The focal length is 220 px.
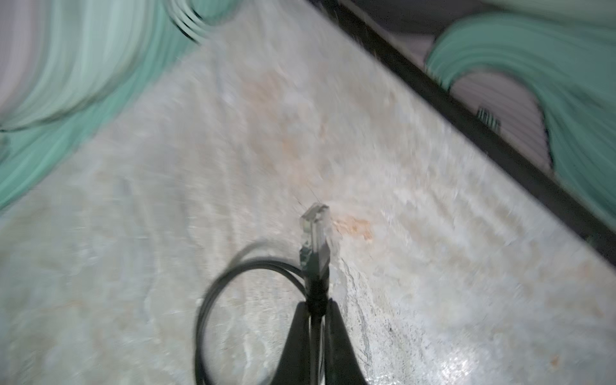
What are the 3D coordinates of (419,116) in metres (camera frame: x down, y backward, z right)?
(-0.076, -0.245, 0.115)

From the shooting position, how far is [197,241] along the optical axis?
0.24m

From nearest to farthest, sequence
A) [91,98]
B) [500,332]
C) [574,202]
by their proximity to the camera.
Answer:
[500,332] < [574,202] < [91,98]

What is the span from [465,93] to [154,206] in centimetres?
40.8

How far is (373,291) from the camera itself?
213 millimetres

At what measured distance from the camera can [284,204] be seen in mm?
239

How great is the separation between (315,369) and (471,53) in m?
0.32

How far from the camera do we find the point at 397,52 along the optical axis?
0.30 m

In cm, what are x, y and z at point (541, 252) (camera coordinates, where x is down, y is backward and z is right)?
(5.7, -20.6, 21.3)

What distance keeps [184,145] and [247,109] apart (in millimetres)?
87

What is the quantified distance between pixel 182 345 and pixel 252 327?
0.07 meters

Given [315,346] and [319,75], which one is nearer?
[315,346]

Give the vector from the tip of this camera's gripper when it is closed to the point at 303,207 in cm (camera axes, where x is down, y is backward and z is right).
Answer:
(-3.2, -14.2, -1.3)

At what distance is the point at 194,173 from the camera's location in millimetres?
257

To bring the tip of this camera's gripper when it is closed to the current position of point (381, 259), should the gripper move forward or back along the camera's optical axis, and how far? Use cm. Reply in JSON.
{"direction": "forward", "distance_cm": 12.4}

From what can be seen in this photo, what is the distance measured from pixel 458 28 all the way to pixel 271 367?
0.38m

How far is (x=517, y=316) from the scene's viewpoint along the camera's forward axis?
0.20 m

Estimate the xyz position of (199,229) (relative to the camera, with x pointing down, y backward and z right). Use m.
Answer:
(0.043, -0.243, -0.132)

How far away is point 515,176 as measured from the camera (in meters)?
0.23

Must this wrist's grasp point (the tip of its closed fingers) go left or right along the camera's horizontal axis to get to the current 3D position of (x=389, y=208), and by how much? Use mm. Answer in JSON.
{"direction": "right", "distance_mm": 77}

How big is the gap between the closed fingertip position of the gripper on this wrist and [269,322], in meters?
0.15

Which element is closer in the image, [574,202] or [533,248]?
[533,248]

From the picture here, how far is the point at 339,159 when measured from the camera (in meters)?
0.24

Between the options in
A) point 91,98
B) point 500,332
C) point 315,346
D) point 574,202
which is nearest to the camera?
point 315,346

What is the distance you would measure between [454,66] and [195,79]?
1.093 ft

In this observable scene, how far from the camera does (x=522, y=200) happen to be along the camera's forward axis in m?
0.22
